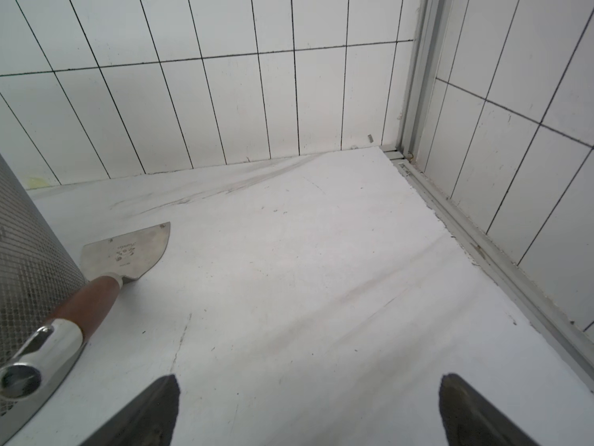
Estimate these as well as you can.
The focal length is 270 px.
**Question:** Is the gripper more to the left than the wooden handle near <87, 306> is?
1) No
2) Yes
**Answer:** 1

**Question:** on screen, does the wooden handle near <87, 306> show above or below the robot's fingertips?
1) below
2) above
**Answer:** 2

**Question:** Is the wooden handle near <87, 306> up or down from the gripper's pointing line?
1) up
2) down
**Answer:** 2

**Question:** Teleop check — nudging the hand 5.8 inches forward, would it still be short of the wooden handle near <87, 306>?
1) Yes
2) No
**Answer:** 2

